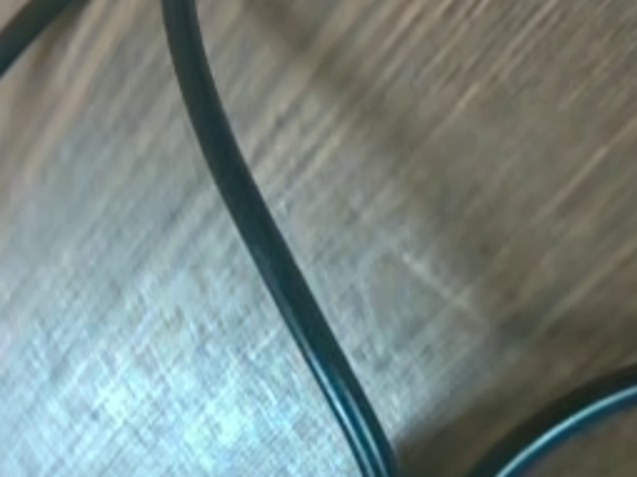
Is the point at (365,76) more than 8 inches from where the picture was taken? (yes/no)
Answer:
no
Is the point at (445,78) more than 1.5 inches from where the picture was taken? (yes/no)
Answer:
yes
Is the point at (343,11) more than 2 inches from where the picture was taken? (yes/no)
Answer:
yes
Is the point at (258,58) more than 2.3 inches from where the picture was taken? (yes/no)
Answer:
yes
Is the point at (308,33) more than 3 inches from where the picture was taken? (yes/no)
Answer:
yes
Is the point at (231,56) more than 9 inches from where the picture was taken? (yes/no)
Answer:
no
